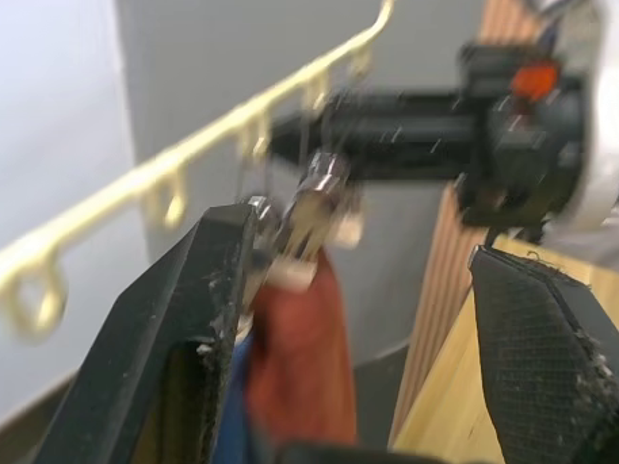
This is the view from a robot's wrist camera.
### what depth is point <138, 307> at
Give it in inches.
About 2.8 inches.

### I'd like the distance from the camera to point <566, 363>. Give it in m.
Maybe 0.069 metres.

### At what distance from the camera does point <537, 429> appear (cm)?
7.3 centimetres or so.

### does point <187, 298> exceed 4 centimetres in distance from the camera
Yep

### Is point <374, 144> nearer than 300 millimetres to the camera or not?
Yep

